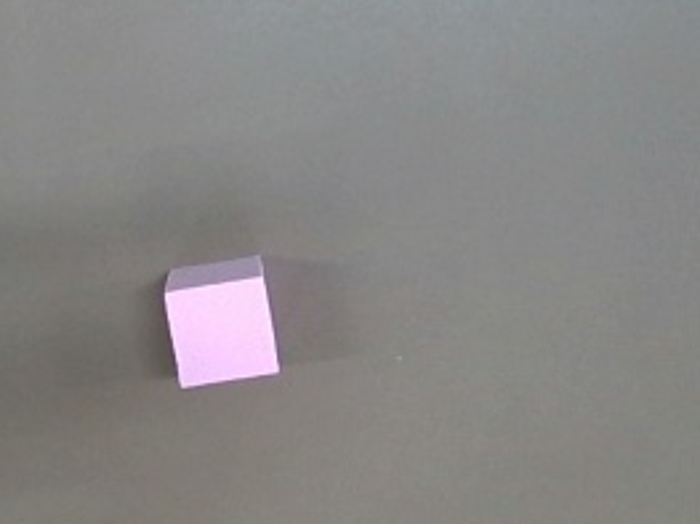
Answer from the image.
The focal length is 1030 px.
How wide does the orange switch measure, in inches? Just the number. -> not in frame
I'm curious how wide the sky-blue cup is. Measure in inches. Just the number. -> not in view
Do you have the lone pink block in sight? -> yes
